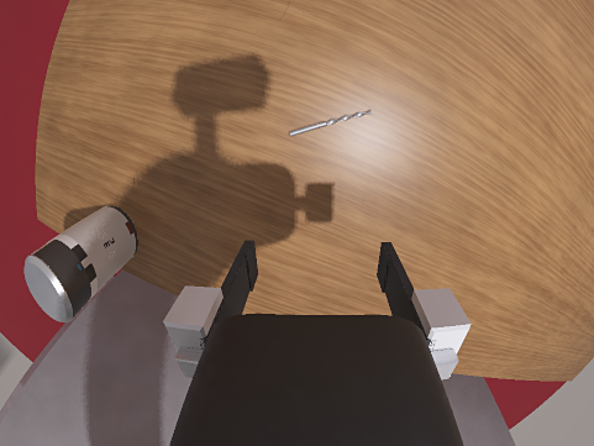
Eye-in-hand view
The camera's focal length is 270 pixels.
Depth to the surface at (287,258), please.
=> Around 256 millimetres
Say how far the can at (80,262) is from the surface at (424,8).
=> Around 355 millimetres
Estimate the distance from the camera to the can at (80,262).
=> Around 170 millimetres
Is it the case that the surface at (229,226) lies farther from the camera than the surface at (304,53)?
=> Yep
From the camera, how far is the surface at (424,8)?
=> Around 158 millimetres
Find the distance between the surface at (356,247) and the camera.
=> Around 246 millimetres
I'm wondering how far the surface at (124,35) is from the surface at (304,53).
=> Around 183 millimetres
